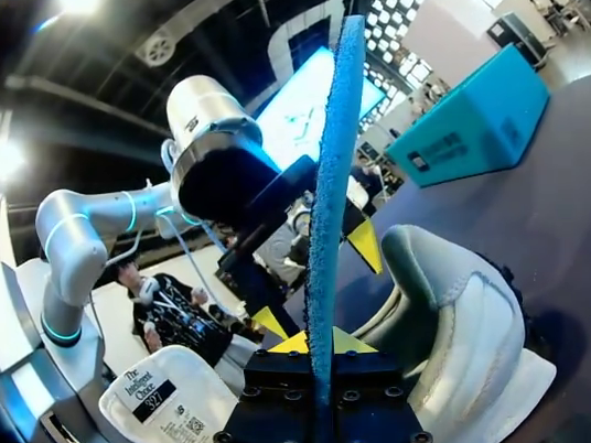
Where along the depth axis is the spot at pixel (507,219), counting from the camera (centimeters)?
roughly 17.7 centimeters
Where along the depth axis is the spot at pixel (289,391), counting from the camera (centimeters)?
roughly 6.1 centimeters
Where along the depth axis is the spot at pixel (266,339), counting from the camera (centimeters)?
roughly 61.3 centimeters
Where along the depth axis is the spot at pixel (374,246), counting from the camera (centimeters)?
roughly 15.3 centimeters
Where along the depth axis is the spot at pixel (448,72), counting from the camera (centimeters)?
roughly 391.4 centimeters
Where along the depth axis is the spot at pixel (397,177), counting from the camera (centimeters)?
roughly 442.4 centimeters
Give me the range from the camera to the spot at pixel (146,138). In centimeters, please.
roughly 443.1 centimeters
